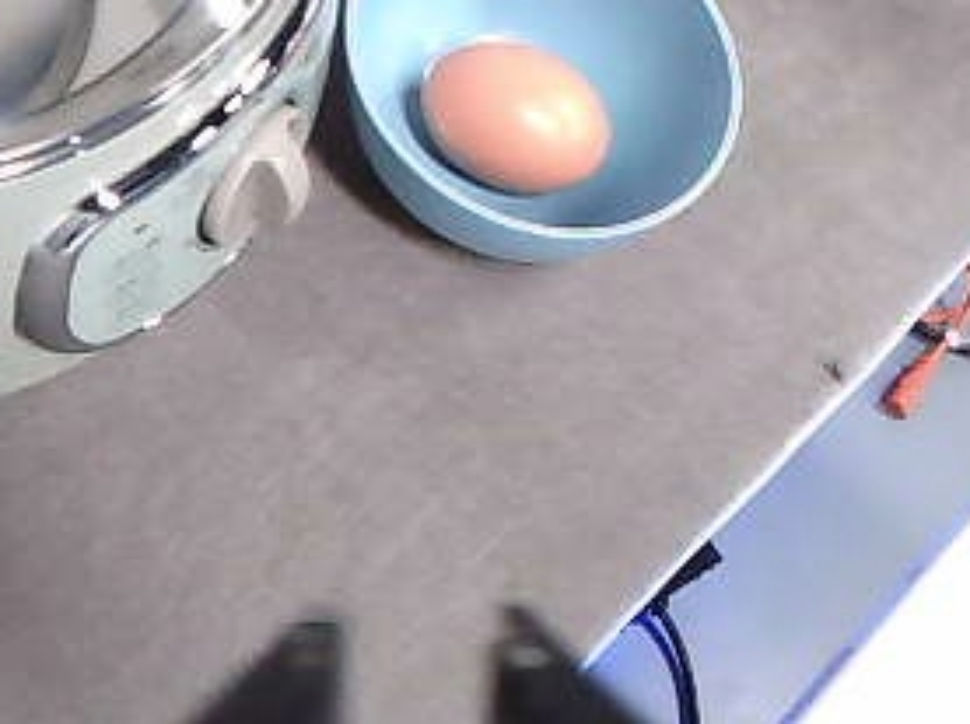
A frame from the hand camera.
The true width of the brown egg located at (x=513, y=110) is 6cm.
